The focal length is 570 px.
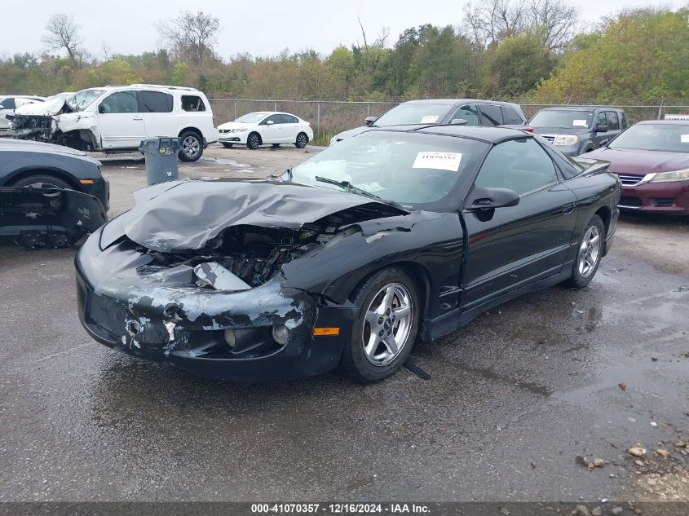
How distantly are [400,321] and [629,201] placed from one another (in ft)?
21.6

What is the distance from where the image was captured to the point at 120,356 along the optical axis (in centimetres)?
374

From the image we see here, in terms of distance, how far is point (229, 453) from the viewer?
108 inches

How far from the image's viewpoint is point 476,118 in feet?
36.6

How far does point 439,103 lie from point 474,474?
9.24 m

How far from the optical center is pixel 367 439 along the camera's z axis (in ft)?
9.53

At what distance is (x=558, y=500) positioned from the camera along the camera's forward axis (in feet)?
8.22

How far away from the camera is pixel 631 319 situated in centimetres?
479

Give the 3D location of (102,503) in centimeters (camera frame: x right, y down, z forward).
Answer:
(-101, 102, 238)

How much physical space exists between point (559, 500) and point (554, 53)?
1579 inches

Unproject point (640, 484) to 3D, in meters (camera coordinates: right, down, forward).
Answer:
(1.37, 1.05, 2.65)

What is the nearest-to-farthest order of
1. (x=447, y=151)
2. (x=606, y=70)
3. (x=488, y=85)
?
(x=447, y=151), (x=606, y=70), (x=488, y=85)

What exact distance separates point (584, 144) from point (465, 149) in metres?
9.67

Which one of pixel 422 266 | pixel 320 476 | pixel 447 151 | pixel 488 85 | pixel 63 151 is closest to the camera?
pixel 320 476

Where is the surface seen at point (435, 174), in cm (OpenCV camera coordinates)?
(65, -61, 415)

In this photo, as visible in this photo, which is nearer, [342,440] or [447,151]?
[342,440]

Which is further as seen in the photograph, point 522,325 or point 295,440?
point 522,325

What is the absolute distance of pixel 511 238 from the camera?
4.21 m

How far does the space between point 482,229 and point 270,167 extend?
453 inches

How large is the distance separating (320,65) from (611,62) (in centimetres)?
1688

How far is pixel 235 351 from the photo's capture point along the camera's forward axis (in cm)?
292

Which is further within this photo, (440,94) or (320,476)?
(440,94)

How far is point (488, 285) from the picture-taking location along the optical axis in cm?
407
